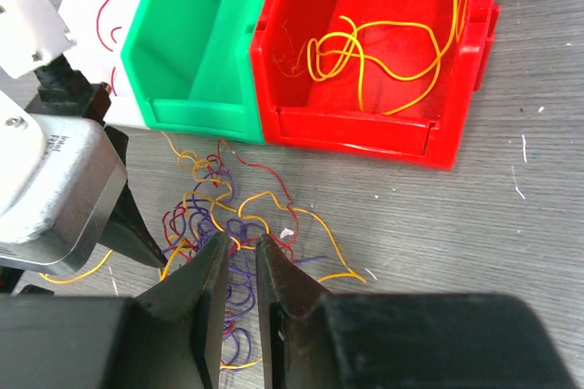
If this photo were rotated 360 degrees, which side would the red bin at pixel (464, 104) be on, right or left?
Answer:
right
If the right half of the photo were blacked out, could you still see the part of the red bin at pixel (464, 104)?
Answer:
no
